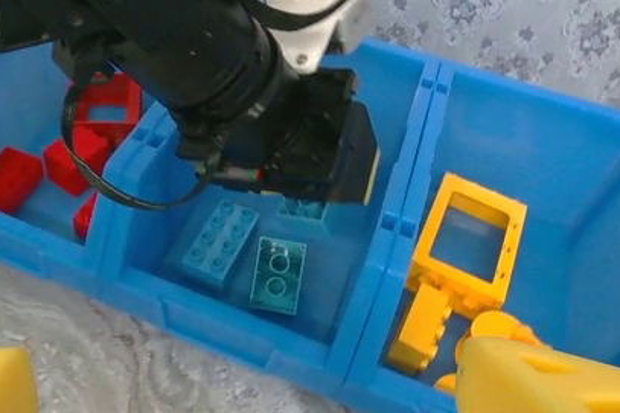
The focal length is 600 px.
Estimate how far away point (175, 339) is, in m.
0.385
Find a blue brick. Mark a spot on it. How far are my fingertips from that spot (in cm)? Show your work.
Where the fingertips would meet: pixel (244, 370), depth ≈ 9.3 cm
Blue brick: pixel (214, 252), depth ≈ 40.7 cm
Forward = object depth − fingertip depth = 40.7 − 9.3 = 31.4 cm
Right of the fingertips ≈ -1.8 cm
Down from the fingertips ≈ 3.7 cm
Distance = √(forward² + right² + down²) = √(31.4² + (-1.8)² + 3.7²) = 31.7 cm
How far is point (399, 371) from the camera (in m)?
0.374
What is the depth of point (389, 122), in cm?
47.1
